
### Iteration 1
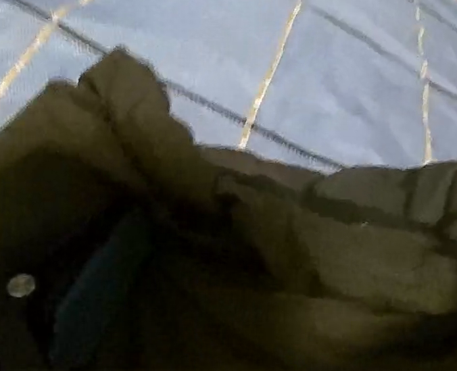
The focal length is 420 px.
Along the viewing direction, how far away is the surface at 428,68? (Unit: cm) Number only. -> 41.1
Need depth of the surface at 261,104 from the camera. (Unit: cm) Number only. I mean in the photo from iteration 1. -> 30.5
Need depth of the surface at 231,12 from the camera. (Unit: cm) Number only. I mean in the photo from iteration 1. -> 34.2

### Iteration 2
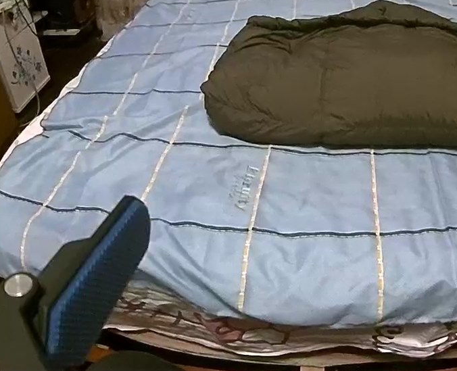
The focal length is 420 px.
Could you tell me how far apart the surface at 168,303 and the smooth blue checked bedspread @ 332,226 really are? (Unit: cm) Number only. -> 23.6
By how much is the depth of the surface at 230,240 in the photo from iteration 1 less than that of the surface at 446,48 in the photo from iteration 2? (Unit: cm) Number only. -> 43.3
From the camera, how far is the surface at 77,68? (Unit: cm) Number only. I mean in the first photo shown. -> 26.5
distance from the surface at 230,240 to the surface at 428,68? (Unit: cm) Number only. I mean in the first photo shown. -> 35.6
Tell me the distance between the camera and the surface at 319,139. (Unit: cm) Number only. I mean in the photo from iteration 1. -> 30.8
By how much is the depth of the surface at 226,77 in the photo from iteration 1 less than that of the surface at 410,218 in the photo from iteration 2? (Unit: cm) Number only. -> 19.5
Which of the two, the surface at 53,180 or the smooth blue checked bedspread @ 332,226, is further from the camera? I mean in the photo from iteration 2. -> surface at 53,180
